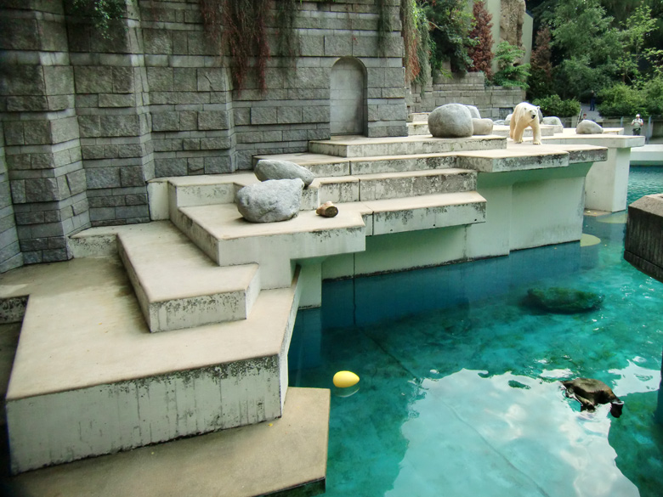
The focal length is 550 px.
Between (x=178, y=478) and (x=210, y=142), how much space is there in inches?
189

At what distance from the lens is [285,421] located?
3.57 m

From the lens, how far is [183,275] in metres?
4.37

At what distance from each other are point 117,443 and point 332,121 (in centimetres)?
631

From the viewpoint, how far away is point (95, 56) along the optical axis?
5.84 m

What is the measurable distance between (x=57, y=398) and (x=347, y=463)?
5.76 feet

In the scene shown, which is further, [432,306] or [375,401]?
[432,306]

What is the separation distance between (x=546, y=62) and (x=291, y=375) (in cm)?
2403

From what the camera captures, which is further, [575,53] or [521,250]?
[575,53]

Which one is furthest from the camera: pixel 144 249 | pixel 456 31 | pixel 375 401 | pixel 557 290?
pixel 456 31

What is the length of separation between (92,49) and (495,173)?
16.4ft

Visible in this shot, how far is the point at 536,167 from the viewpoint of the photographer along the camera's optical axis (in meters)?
7.11

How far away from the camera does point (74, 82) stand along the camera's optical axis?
230 inches

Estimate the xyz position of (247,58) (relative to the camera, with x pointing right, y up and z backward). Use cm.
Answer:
(-110, 250, -723)

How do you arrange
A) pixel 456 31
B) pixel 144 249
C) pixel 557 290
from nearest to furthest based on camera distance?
pixel 144 249 → pixel 557 290 → pixel 456 31

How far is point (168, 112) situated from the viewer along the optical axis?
6.75 metres

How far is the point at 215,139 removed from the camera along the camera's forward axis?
701 cm

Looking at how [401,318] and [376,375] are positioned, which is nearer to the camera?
[376,375]

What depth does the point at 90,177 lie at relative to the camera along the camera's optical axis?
611 cm

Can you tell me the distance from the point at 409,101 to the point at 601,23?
38.8ft

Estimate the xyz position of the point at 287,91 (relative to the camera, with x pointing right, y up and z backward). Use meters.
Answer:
(-0.61, 2.19, -7.66)

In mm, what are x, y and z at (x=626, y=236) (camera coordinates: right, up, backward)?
(1779, 72, -3320)

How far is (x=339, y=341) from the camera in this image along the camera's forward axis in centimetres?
530
